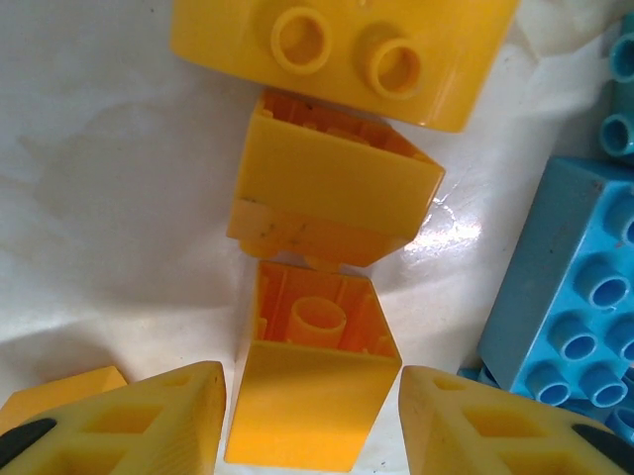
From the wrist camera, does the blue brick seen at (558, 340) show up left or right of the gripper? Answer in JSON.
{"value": "right"}

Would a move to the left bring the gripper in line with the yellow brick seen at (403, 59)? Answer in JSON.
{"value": false}

